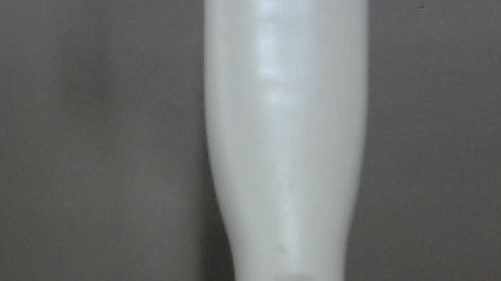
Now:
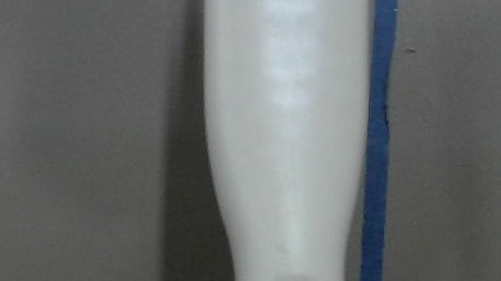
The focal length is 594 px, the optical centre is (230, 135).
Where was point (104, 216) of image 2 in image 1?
hidden
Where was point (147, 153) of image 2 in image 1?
hidden
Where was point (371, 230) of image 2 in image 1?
out of view
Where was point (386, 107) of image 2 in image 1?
out of view
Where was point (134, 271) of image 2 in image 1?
hidden
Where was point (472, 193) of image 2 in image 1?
out of view
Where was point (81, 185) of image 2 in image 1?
hidden
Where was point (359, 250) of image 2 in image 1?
out of view
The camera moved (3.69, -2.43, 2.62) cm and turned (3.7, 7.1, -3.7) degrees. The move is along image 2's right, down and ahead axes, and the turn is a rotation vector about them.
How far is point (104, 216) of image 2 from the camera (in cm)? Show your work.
Match in image 1: hidden, so can't triangulate
Depth by eye ≈ 27.2 cm
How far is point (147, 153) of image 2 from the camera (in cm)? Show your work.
Match in image 1: hidden, so can't triangulate
Depth by eye ≈ 27.1 cm
